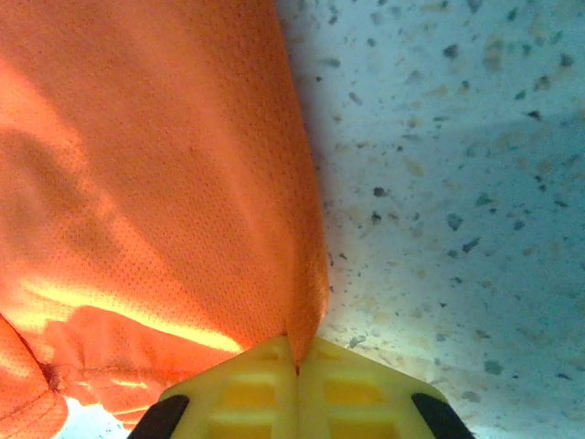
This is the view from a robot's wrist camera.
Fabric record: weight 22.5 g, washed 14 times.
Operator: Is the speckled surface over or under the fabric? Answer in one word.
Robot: Under
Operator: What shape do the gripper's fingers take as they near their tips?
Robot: Tapered, like a wedge
Operator: Checking: how far is the orange cloth at pixel (184, 183) from pixel (106, 380)? Use a full sentence.
Robot: A straight line from the orange cloth at pixel (184, 183) to pixel (106, 380) would be 0.086 m long.
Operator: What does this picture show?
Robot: A yellow gripper is pinching the edge of an orange piece of fabric lying on a pale speckled surface.
Operator: Of pixel (38, 259) and pixel (429, 189), which is a longer way from the camera? Use a full sentence.
Robot: Of pixel (38, 259) and pixel (429, 189), the more remote from the camera is pixel (38, 259).
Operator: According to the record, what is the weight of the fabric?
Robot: 22.5 g
